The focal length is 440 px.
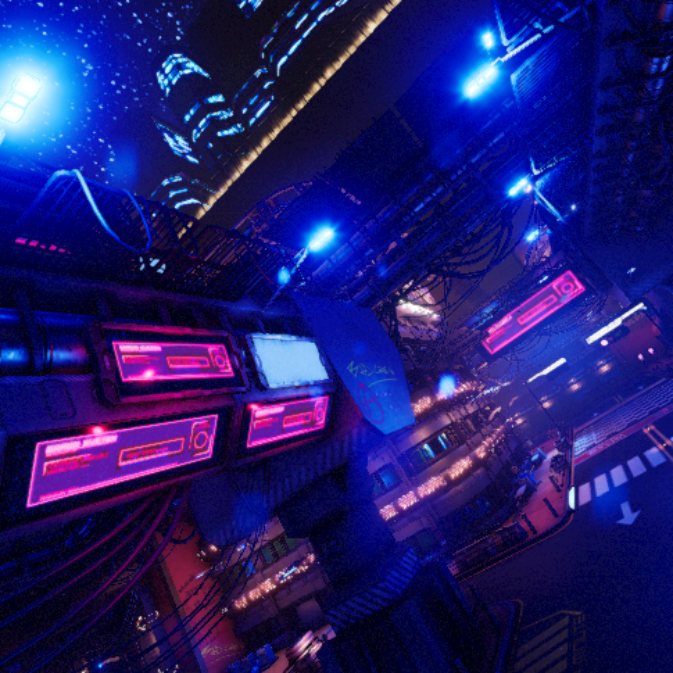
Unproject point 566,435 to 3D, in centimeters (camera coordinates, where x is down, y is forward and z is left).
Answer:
(1033, 4621, -2442)

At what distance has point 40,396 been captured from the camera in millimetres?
7180

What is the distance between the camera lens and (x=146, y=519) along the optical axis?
8844 mm

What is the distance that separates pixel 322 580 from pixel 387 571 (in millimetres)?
19981

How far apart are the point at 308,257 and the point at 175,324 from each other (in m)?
15.5

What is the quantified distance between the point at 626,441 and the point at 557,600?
19.1 metres

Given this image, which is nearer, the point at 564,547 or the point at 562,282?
the point at 564,547

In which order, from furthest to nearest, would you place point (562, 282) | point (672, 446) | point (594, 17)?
point (562, 282)
point (672, 446)
point (594, 17)

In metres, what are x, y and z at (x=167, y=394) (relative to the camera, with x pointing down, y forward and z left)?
(1.10, 8.70, 3.22)

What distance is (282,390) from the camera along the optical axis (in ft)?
40.6

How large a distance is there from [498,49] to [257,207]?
17250 mm

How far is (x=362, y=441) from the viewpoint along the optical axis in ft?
49.7

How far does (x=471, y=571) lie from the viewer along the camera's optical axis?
77.8 ft

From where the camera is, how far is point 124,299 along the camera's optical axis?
1002 centimetres

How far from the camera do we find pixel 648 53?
439 inches

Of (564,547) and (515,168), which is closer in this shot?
(564,547)

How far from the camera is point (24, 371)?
7.73 meters

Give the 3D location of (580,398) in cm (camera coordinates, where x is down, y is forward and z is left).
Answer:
(950, 6694, -3764)

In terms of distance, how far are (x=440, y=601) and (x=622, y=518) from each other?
9.02 m

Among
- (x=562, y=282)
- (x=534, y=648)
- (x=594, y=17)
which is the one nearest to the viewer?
(x=594, y=17)

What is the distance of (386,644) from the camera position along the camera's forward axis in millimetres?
14412

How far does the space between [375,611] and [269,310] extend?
417 inches

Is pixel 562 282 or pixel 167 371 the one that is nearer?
pixel 167 371
